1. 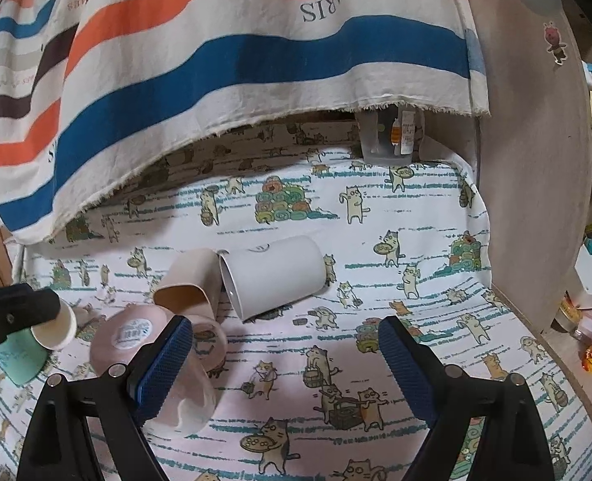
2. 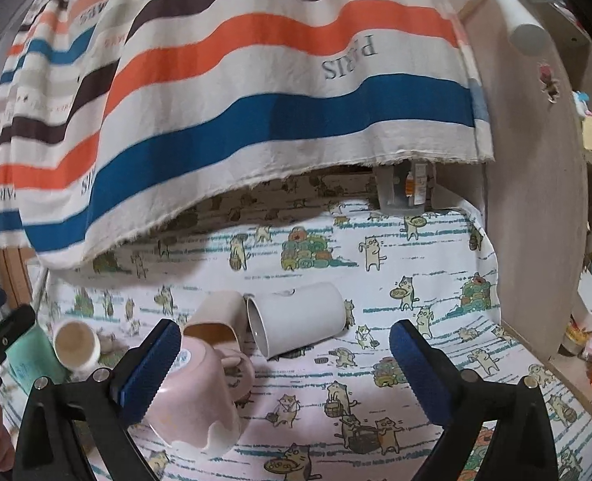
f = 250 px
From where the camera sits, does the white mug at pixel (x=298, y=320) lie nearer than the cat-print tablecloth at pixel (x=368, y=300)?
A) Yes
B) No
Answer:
A
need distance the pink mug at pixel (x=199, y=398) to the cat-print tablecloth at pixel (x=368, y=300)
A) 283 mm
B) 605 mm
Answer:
A
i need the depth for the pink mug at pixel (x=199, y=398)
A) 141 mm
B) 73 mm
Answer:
A
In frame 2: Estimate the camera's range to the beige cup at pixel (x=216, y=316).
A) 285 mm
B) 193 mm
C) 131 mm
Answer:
A
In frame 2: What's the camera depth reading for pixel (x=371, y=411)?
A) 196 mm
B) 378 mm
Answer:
A
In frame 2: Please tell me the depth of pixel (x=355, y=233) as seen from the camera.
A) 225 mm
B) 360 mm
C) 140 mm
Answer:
B
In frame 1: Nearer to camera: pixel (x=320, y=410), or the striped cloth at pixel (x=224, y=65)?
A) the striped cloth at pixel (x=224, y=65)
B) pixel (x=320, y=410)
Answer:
B
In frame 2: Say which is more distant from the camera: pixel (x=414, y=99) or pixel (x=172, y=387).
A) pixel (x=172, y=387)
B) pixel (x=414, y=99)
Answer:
B
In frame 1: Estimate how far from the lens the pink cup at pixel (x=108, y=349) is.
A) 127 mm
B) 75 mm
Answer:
A
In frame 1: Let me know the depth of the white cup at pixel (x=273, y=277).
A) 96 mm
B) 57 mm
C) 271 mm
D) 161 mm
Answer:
C
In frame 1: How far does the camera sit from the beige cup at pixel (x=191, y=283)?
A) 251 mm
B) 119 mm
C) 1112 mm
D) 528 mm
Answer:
A
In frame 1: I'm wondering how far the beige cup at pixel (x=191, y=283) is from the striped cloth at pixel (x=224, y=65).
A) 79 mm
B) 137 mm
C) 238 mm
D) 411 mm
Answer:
C
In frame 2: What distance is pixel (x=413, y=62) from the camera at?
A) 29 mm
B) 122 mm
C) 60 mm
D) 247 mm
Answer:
D
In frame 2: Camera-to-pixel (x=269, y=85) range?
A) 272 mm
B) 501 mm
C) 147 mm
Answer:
A
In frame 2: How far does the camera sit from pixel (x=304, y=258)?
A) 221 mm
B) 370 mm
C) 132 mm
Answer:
B
